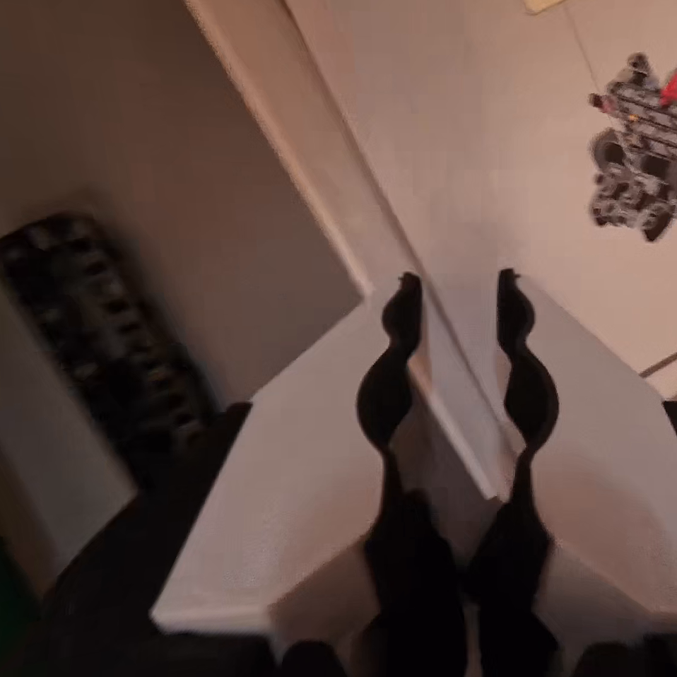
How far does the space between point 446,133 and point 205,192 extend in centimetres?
6.8

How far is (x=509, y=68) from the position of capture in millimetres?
154

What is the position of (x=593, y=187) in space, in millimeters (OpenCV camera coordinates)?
(76, -45, 156)

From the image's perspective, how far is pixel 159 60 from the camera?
163 mm

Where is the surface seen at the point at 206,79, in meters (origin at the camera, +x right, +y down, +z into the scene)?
(-0.031, -0.068, 0.163)

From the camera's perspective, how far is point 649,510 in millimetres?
68

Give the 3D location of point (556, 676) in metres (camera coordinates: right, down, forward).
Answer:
(0.070, 0.107, 0.166)

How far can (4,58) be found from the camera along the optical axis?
16.6 cm

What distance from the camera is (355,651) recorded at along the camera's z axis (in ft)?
0.564

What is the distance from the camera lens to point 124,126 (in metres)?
0.166

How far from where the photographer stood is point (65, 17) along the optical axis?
0.538 ft

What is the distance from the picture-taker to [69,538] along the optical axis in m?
0.181

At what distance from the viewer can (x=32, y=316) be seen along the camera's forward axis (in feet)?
0.522
